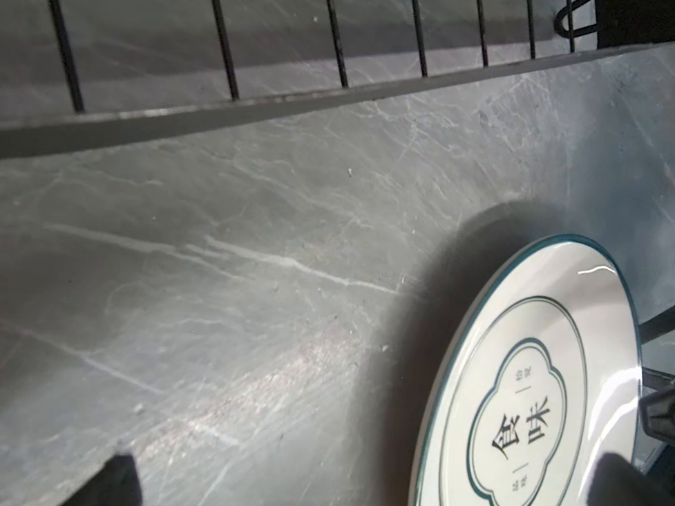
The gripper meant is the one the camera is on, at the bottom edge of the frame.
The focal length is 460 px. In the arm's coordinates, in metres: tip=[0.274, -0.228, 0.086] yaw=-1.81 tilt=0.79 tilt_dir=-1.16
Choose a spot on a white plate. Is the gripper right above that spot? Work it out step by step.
White plate: pixel (535, 393)
Where the gripper would land: (232, 378)
Error right in the image ≈ 0.167 m
Error up in the image ≈ -0.044 m
Image right, in the arm's axes = (cos(yaw), sin(yaw)) = (cos(-1.81), sin(-1.81)) = (-0.237, -0.972)
Image up, in the arm's axes = (-sin(yaw), cos(yaw)) = (0.972, -0.237)
Move = error right × image right + error up × image up = 0.167 × (-0.237, -0.972) + (-0.044) × (0.972, -0.237) = (-0.082, -0.152) m
Target = tip + move = (0.274, -0.228) + (-0.082, -0.152) = (0.192, -0.380) m
Length of the move = √((-0.082)² + (-0.152)²) = 0.173 m
Lined up (within 0.02 m)? 0.173 ≥ 0.02, so no
